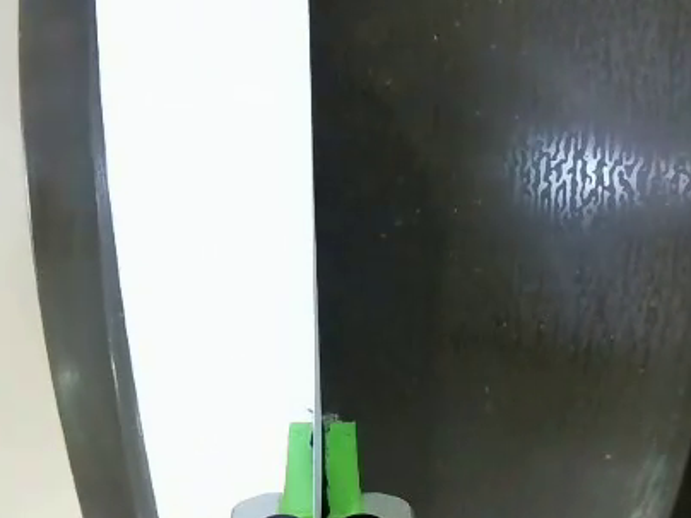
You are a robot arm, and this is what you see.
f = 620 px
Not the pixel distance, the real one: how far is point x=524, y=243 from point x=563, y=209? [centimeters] Roughly 1.6 cm.
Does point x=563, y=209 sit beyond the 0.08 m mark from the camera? Yes
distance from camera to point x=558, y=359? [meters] The depth is 0.180 m.
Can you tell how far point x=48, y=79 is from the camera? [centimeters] It's about 23.5 cm away.
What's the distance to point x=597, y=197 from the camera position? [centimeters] I'd say 16.4 cm.
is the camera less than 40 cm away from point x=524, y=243 Yes
